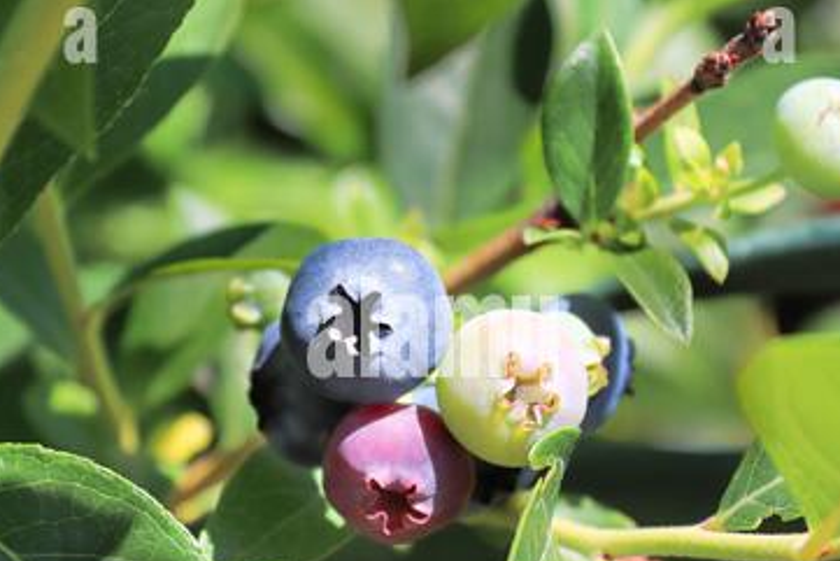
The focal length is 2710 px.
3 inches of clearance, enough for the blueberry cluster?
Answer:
Yes
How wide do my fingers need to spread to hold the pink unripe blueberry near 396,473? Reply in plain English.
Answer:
That'd be about 0.5 inches.
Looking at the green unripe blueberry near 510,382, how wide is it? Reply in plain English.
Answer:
Around 0.5 inches, I'd say.
